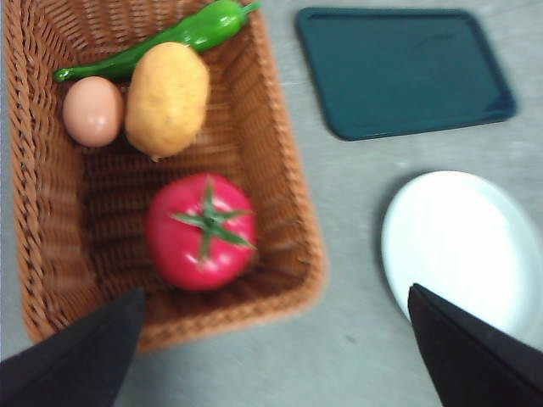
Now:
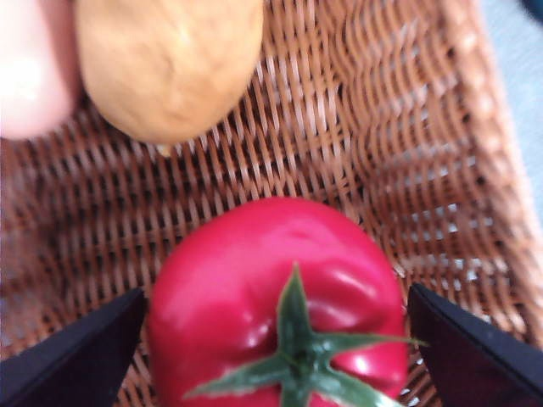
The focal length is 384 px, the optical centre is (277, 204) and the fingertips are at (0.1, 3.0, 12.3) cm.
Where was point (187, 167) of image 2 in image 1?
[161, 175]
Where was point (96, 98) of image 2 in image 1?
[133, 131]
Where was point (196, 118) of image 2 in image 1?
[174, 143]
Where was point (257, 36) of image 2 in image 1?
[200, 118]
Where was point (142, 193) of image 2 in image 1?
[136, 184]
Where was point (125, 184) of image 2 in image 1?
[129, 179]
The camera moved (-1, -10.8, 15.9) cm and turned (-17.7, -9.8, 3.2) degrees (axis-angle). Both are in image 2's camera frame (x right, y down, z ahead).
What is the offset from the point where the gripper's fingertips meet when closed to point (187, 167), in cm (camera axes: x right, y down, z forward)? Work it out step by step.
Match in image 1: (161, 175)
Lens distortion: small
With the camera's turn undone = (161, 175) rotated by (17.7, 9.8, -3.2) degrees = (220, 57)
Disparity in y = 57 - 167 = -110 px
Pixels from centre = 57 - 204 = -147 px
Depth = (focal length * move down - pixels from centre * move ahead) / disparity = (384 * (-10.8) - (-147) * 15.9) / (-110) = (-4147.2 - (-2337.3)) / (-110) = -1809.9 / (-110) = 16.5 cm
Right of the camera = (x - centre x) * depth / focal length = (187 - 277) * 16.5 / 384 = -3.9 cm
Down from the camera = (y - centre y) * depth / focal length = (167 - 204) * 16.5 / 384 = -1.6 cm
Offset = (right, down, depth) - fingertips = (-3.9, -1.6, 16.5) - (0.1, 3.0, 12.3) = (-4.0, -4.6, 4.2) cm
Between the fingers? no
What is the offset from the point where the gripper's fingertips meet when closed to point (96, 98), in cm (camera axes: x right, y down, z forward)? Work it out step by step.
Match in image 1: (133, 131)
Lens distortion: small
With the camera's turn undone = (133, 131) rotated by (17.7, 9.8, -3.2) degrees = (186, 11)
Disparity in x = 186 - 96 = 90 px
Pixels from centre = 186 - 277 = -91 px
Depth = (focal length * move right - pixels from centre * move ahead) / disparity = (384 * (-1) - (-91) * 15.9) / 90 = (-384 - (-1446.9)) / 90 = 1062.9 / 90 = 11.8 cm
Right of the camera = (x - centre x) * depth / focal length = (96 - 277) * 11.8 / 384 = -5.6 cm
Down from the camera = (y - centre y) * depth / focal length = (98 - 204) * 11.8 / 384 = -3.3 cm
Offset = (right, down, depth) - fingertips = (-5.6, -3.3, 11.8) - (0.1, 3.0, 12.3) = (-5.7, -6.3, -0.5) cm
Between the fingers? no
